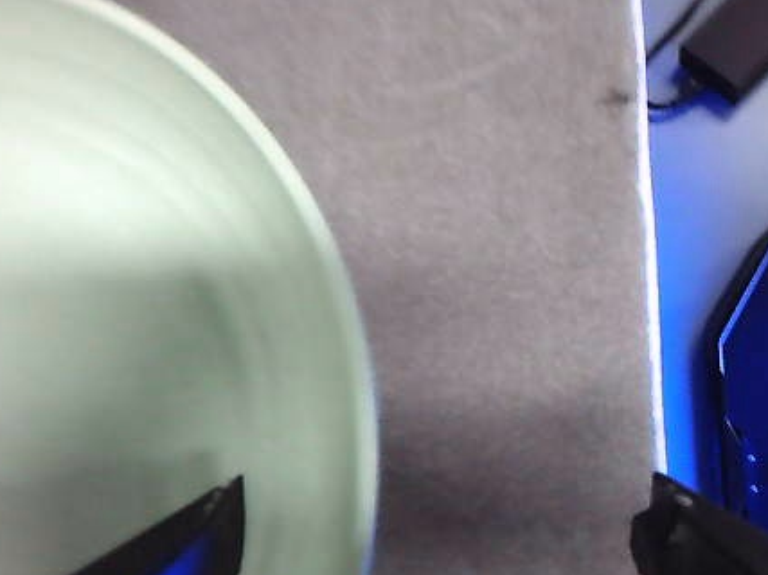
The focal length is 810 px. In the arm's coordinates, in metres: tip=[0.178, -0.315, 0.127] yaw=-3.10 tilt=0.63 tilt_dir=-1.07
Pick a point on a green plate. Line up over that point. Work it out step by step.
Green plate: pixel (11, 243)
Where the gripper would land: (565, 502)
Error right in the picture ≈ -0.118 m
Error up in the picture ≈ 0.063 m
Picture right, in the arm's axes = (cos(yaw), sin(yaw)) = (cos(-3.10), sin(-3.10)) = (-0.999, -0.042)
Picture up, in the arm's axes = (-sin(yaw), cos(yaw)) = (0.042, -0.999)
Move = error right · picture right + error up · picture up = -0.118 · (-0.999, -0.042) + 0.063 · (0.042, -0.999) = (0.121, -0.058) m
Goal = tip + move = (0.178, -0.315) + (0.121, -0.058) = (0.299, -0.373) m
Distance to move = √(0.121² + (-0.058)²) = 0.134 m
Lined up before the move (within 0.02 m)? 0.134 ≥ 0.02, so no
